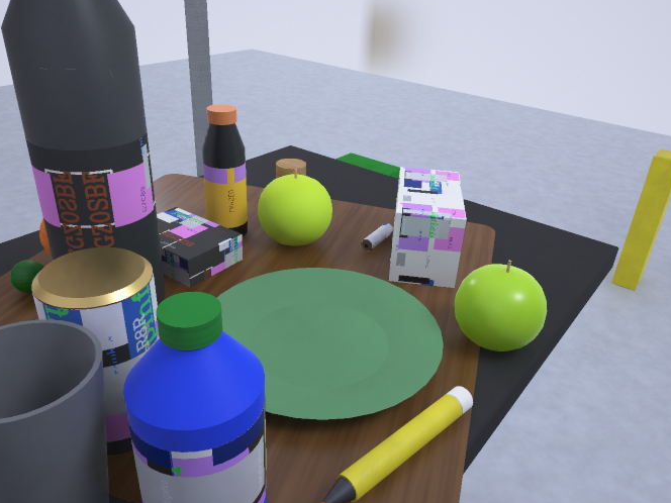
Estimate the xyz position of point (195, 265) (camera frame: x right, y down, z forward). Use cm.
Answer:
(-13.2, 1.3, 54.7)

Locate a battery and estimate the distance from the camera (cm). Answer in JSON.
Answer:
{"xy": [377, 236], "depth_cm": 63.5}

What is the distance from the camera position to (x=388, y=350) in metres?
0.474

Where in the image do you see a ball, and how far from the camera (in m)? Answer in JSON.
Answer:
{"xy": [24, 275], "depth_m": 0.514}

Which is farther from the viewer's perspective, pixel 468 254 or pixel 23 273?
pixel 468 254

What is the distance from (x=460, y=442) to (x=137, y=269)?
24.2 centimetres

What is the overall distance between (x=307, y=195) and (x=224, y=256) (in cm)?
10.4

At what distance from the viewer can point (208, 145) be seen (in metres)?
0.594

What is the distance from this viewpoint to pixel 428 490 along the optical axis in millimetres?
360

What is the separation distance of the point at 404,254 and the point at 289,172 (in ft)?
0.627

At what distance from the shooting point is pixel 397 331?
19.35 inches

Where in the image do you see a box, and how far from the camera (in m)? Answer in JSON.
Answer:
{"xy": [195, 246], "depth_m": 0.558}

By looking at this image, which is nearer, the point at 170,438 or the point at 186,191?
the point at 170,438

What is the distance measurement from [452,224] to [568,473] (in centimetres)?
120.1

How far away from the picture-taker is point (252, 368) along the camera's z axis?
0.293 meters

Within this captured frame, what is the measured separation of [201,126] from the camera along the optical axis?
111.40 inches

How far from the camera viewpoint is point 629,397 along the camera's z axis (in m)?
1.724

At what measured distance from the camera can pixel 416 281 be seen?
573 mm

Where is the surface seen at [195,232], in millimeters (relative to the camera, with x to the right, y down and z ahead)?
(-141, -19, 584)
